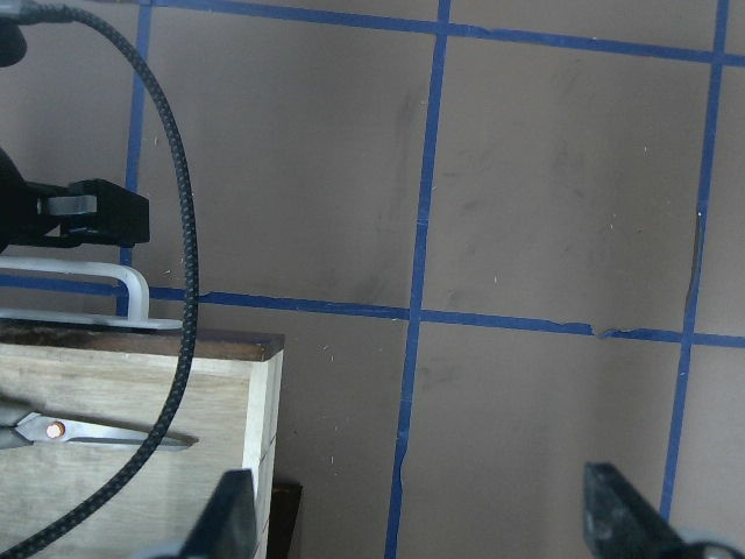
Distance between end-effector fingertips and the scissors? 27.5 cm
